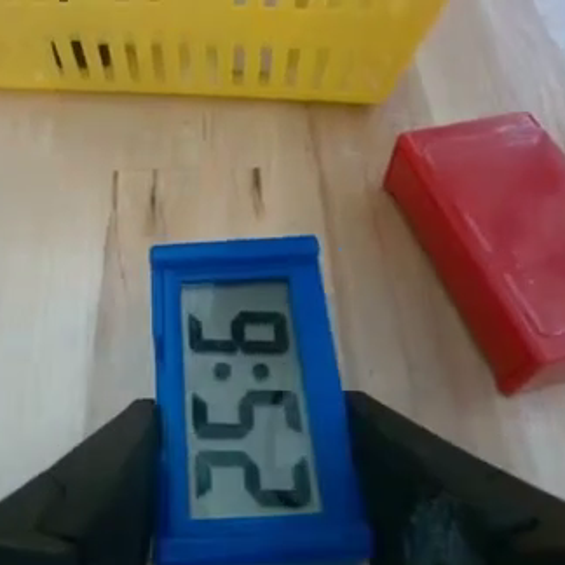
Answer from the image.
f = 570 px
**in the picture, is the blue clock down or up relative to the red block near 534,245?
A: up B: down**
B

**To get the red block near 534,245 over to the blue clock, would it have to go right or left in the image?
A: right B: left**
B

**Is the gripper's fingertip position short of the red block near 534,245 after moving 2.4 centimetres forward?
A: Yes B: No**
B

